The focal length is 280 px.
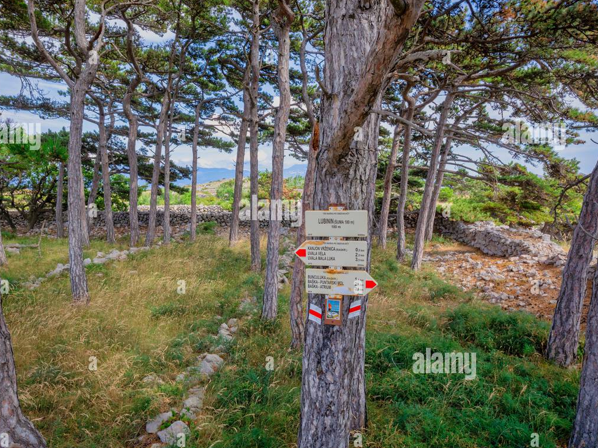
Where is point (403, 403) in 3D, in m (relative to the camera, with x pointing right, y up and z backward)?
(1.37, -2.44, -3.87)

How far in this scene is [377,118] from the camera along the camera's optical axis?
8.89 ft

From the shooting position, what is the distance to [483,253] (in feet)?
48.4

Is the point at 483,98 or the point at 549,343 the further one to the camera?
the point at 483,98

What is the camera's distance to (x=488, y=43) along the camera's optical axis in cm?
611

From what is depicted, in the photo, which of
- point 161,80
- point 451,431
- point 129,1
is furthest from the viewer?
point 161,80

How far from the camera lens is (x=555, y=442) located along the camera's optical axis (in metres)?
3.65

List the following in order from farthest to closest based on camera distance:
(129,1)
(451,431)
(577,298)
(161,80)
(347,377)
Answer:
(161,80), (129,1), (577,298), (451,431), (347,377)

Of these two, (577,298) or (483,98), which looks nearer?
(577,298)

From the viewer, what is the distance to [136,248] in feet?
38.2

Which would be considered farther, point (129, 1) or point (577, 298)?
point (129, 1)

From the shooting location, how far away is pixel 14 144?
205 centimetres

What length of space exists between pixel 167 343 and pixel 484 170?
8419mm

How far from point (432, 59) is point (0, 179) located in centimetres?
1991

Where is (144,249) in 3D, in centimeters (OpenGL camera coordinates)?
(-636, -109, -1089)

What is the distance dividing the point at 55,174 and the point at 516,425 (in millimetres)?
21143

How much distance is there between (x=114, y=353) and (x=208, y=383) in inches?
67.1

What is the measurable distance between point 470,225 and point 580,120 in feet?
37.6

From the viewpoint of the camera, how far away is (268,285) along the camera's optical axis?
597 centimetres

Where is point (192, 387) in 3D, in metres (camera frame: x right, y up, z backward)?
(-1.58, -2.39, -3.87)

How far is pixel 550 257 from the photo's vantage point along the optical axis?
10731 mm

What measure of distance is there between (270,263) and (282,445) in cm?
356

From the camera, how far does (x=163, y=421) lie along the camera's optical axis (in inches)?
124
